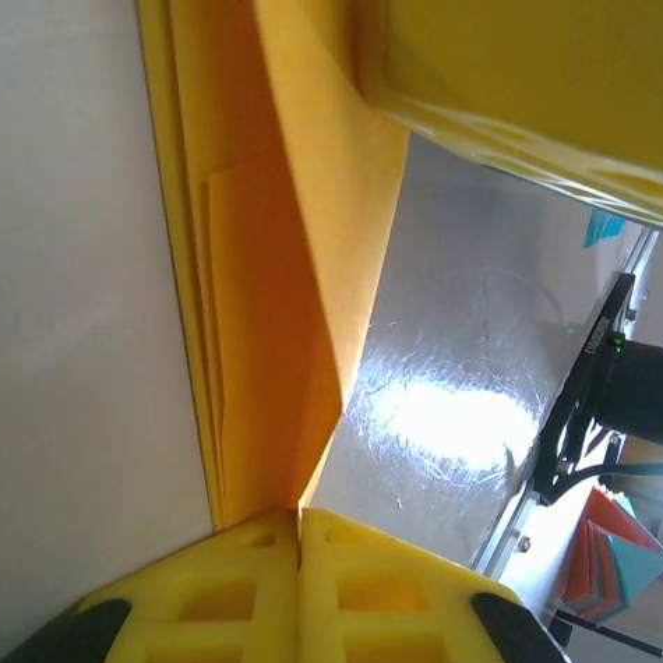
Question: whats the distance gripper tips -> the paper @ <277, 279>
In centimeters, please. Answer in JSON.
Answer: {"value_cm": 4.9}

